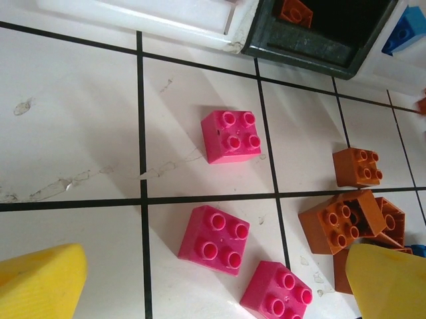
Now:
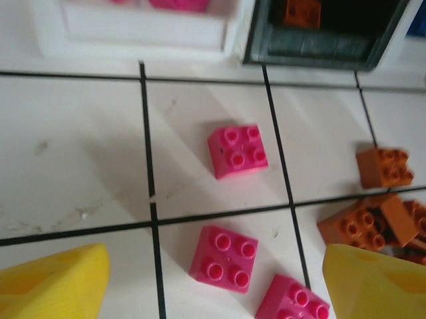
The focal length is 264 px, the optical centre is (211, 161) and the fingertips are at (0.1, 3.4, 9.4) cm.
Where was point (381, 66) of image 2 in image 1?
[358, 76]
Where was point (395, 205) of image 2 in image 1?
[369, 199]
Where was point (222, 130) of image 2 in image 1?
[219, 112]
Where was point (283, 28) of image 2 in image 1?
[284, 23]
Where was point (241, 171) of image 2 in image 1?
[236, 155]
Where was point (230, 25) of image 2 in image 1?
[237, 9]
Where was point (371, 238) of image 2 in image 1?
[348, 229]
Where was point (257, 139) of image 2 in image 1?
[253, 125]
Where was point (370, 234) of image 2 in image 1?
[346, 226]
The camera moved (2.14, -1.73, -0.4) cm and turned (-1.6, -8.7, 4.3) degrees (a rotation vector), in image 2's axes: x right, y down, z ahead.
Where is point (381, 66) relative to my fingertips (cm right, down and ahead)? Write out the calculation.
Same point in image 1: (358, 76)
Lens distortion: small
With the camera's turn undone = (358, 76) rotated by (1.6, 8.7, -4.3) degrees = (410, 45)
Parallax in x = 410 - 381 = 29 px
Pixels from centre = 410 - 211 = 199 px
Depth = (focal length * move right - pixels from centre * move ahead) / parallax = (264 * 2.14 - 199 * (-0.4)) / 29 = (564.96 - (-79.6)) / 29 = 644.56 / 29 = 22.2 cm
Right of the camera = (x - centre x) * depth / focal length = (381 - 211) * 22.2 / 264 = 14.3 cm
Down from the camera = (y - centre y) * depth / focal length = (66 - 161) * 22.2 / 264 = -8.0 cm
From the fingertips = (right, down, depth) - fingertips = (14.3, -8.0, 22.2) - (0.1, 3.4, 9.4) = (14.2, -11.4, 12.8) cm
Between the fingers? no
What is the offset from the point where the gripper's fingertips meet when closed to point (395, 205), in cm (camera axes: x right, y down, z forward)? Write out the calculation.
Same point in image 1: (369, 199)
Lens distortion: small
With the camera's turn undone = (369, 199) rotated by (1.6, 8.7, -4.3) degrees = (431, 181)
Parallax in x = 431 - 395 = 36 px
Pixels from centre = 431 - 211 = 220 px
Depth = (focal length * move right - pixels from centre * move ahead) / parallax = (264 * 2.14 - 220 * (-0.4)) / 36 = (564.96 - (-88)) / 36 = 652.96 / 36 = 18.1 cm
Right of the camera = (x - centre x) * depth / focal length = (395 - 211) * 18.1 / 264 = 12.6 cm
Down from the camera = (y - centre y) * depth / focal length = (205 - 161) * 18.1 / 264 = 3.0 cm
From the fingertips = (right, down, depth) - fingertips = (12.6, 3.0, 18.1) - (0.1, 3.4, 9.4) = (12.5, -0.4, 8.7) cm
Between the fingers? no
